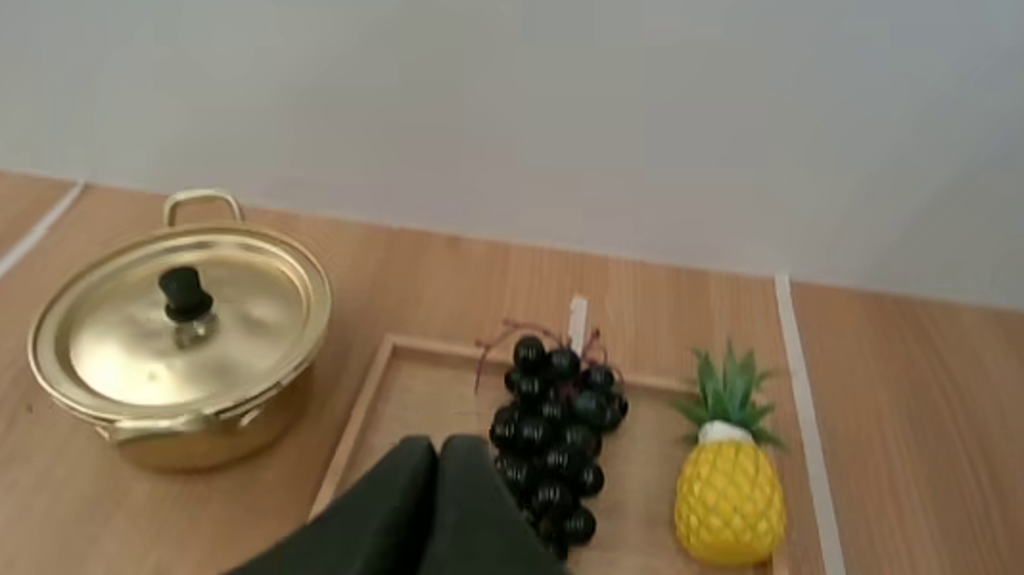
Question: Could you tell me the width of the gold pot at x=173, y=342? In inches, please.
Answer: 7 in

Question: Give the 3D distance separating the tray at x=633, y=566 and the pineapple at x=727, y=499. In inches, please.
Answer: 3 in

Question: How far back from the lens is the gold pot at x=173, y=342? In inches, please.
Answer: 17 in

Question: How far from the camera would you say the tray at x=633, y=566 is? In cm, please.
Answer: 41 cm

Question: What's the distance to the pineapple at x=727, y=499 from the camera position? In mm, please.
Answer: 383 mm

